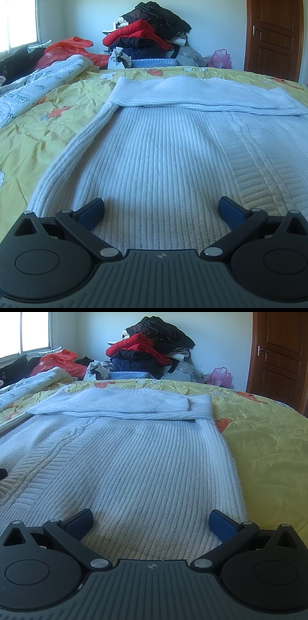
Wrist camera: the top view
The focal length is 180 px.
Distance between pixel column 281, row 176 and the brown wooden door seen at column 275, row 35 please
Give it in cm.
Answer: Approximately 261.8 cm.
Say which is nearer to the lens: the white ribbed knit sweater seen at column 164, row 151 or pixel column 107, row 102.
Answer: The white ribbed knit sweater seen at column 164, row 151.
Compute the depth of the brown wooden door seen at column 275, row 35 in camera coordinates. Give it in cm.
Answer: Approximately 157.0 cm.
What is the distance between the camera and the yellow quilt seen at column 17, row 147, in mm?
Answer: Approximately 240 mm.
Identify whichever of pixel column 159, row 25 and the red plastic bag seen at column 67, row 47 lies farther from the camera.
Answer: Pixel column 159, row 25.
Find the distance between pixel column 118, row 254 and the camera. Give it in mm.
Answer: Approximately 59 mm.
